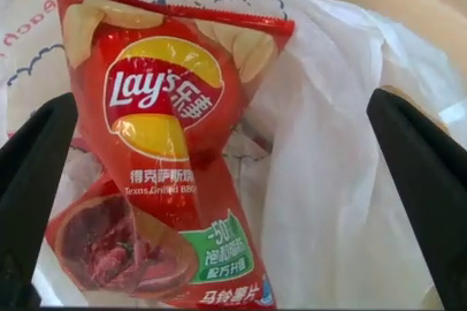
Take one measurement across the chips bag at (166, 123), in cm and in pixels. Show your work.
Real span ≈ 16.0 cm
Opposite edges: (155, 298), (175, 5)
Span in the image = √((175 − 155)² + (298 − 5)²) = 294 px
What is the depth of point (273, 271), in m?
0.243
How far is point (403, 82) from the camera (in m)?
0.235
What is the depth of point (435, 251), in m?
0.086
